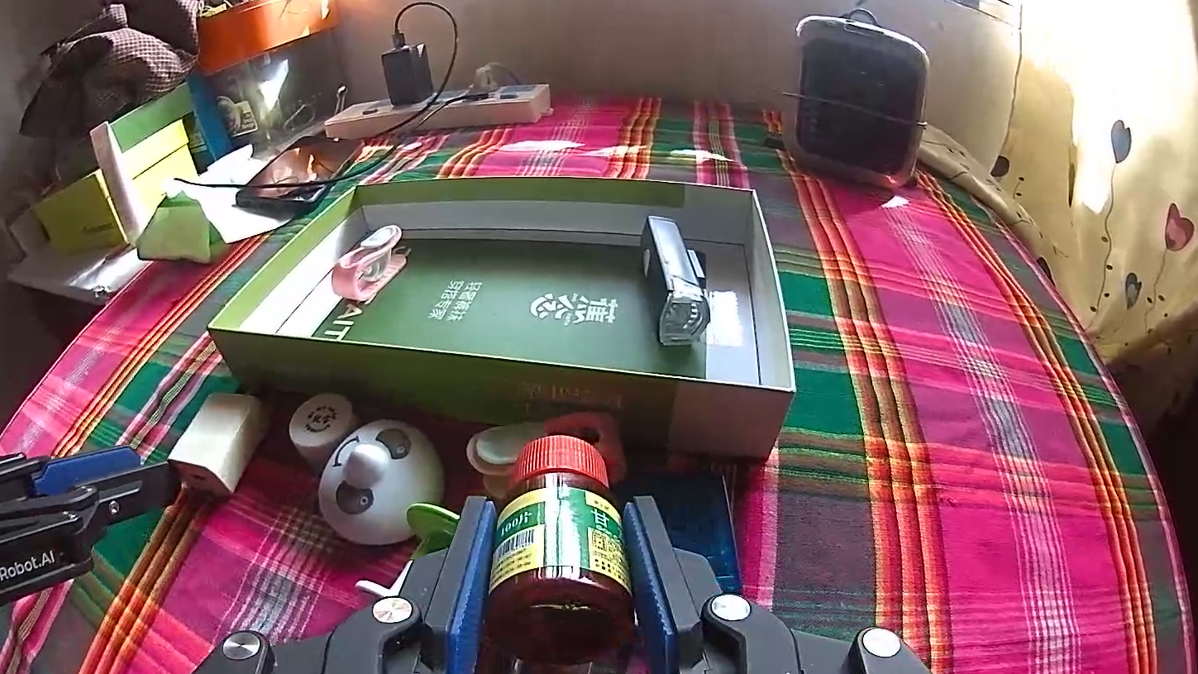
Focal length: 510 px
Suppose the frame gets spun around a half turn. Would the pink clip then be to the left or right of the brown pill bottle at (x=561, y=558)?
right
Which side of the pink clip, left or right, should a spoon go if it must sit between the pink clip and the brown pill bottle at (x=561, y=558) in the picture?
right
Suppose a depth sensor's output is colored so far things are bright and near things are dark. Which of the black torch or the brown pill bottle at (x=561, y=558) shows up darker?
the brown pill bottle
